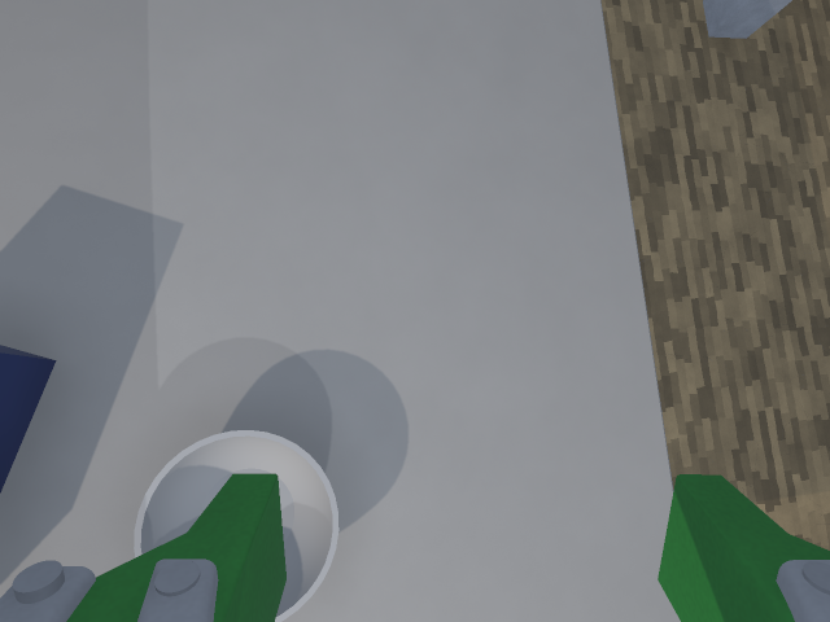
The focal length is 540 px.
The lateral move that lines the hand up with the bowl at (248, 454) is 9.7 cm left.
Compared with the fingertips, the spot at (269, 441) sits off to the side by 8.3 cm left.
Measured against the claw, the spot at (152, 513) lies left.
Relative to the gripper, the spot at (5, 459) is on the left.
